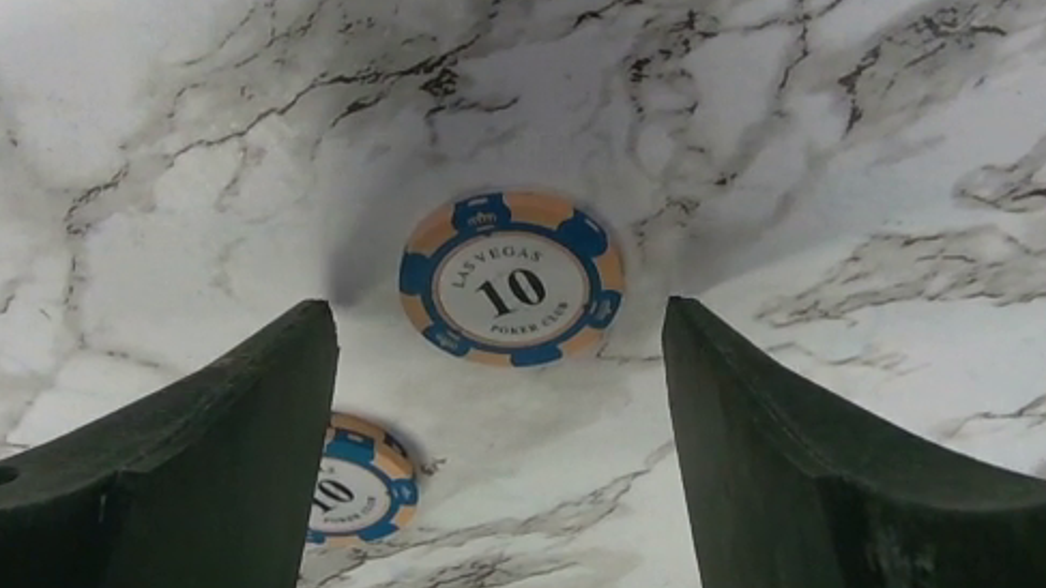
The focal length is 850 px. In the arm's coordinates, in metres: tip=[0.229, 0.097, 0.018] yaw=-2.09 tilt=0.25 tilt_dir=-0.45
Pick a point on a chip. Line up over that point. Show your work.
Chip: at (512, 277)
Where the gripper would land: (501, 293)
Gap right in the picture ≈ 0.002 m
Gap up in the picture ≈ 0.003 m
Picture right, in the arm's axes = (cos(yaw), sin(yaw)) = (cos(-2.09), sin(-2.09)) = (-0.496, -0.868)
Picture up, in the arm's axes = (-sin(yaw), cos(yaw)) = (0.868, -0.496)
Move = gap right × picture right + gap up × picture up = 0.002 × (-0.496, -0.868) + 0.003 × (0.868, -0.496) = (0.002, -0.003) m
Goal = tip + move = (0.229, 0.097) + (0.002, -0.003) = (0.231, 0.094) m
Distance to move = √(0.002² + (-0.003)²) = 0.004 m
Lined up already (within 0.02 m)? 0.004 < 0.02, so yes
